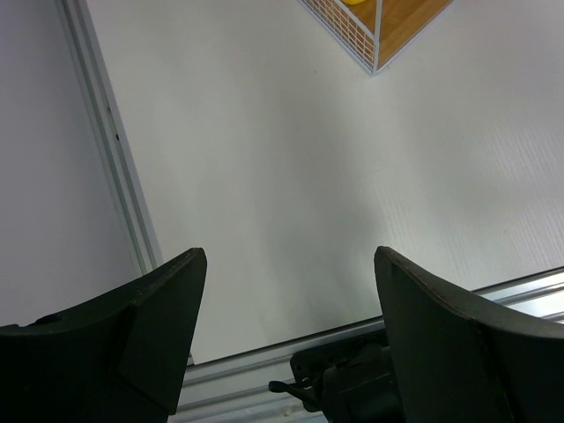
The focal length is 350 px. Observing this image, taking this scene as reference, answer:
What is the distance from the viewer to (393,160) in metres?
0.397

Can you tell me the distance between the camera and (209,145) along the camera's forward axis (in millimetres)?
444

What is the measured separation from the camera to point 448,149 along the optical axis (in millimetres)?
385

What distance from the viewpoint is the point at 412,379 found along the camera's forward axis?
103 mm

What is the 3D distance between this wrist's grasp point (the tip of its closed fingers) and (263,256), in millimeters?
284

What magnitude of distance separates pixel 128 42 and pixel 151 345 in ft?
1.628

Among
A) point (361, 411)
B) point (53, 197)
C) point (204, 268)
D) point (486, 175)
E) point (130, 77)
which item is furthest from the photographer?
point (130, 77)

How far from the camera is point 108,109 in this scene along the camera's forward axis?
48.8cm

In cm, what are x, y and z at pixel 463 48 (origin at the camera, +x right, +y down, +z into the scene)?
(19.9, -18.4, 38.2)

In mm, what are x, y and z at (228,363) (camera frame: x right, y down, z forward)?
(-74, 194, 439)

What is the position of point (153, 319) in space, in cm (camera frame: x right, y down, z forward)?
(-3.7, 3.0, 9.4)

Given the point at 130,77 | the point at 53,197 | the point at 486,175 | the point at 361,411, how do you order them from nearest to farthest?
the point at 361,411 < the point at 486,175 < the point at 53,197 < the point at 130,77

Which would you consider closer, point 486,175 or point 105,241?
point 486,175

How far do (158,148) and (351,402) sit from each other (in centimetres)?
37.5

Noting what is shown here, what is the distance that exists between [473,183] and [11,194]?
504mm

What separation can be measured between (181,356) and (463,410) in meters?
0.087

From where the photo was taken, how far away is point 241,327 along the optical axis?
1.426 ft

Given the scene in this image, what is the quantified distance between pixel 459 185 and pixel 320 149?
163 millimetres

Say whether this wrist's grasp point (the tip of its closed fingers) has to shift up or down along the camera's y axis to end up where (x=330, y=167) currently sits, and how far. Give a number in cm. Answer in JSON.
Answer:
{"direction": "up", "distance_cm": 7.2}

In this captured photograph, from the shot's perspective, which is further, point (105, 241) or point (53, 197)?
point (105, 241)

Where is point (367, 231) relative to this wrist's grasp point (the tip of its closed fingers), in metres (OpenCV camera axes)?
(0.094, 0.003, 0.254)

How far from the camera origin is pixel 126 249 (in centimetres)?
49.4

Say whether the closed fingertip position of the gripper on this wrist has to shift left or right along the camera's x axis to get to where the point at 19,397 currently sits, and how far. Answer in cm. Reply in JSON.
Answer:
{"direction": "left", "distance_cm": 4.3}

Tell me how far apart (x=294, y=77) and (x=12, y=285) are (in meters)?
0.378

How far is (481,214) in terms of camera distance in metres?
0.378

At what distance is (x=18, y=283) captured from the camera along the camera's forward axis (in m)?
0.343

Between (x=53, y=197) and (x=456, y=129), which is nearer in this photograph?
(x=456, y=129)
